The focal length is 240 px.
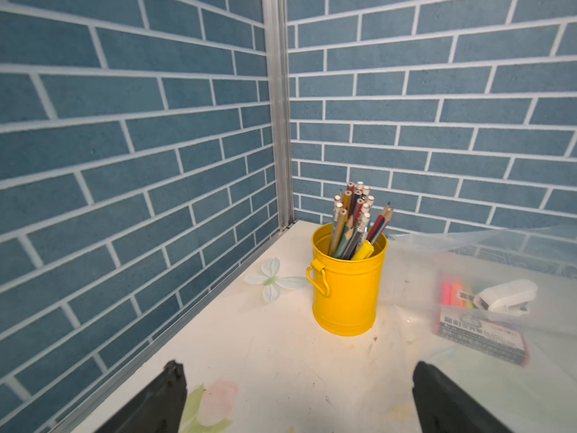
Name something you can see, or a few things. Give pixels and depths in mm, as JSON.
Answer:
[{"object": "yellow pen cup", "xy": [347, 289], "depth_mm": 273}, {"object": "white stapler", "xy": [507, 296], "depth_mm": 337}]

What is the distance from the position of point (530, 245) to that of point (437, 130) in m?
0.253

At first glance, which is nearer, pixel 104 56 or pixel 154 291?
pixel 104 56

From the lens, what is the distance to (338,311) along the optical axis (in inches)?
11.42

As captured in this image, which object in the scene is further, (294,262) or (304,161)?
(304,161)

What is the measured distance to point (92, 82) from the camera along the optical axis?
0.893 ft

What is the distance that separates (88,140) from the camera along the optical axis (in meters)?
0.276

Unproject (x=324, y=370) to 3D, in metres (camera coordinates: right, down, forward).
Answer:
(0.042, 0.167, 0.268)

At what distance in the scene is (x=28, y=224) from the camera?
0.798ft

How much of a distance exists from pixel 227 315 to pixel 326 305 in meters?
0.148

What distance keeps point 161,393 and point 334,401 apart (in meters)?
0.227

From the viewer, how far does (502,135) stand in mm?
364

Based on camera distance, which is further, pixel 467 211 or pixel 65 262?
pixel 467 211

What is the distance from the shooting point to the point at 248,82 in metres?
0.474

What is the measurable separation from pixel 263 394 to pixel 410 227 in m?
0.397

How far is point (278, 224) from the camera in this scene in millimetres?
651

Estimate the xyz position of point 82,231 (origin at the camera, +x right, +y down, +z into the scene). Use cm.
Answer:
(-23.1, 1.7, 28.3)

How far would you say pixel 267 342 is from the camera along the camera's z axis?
306 mm
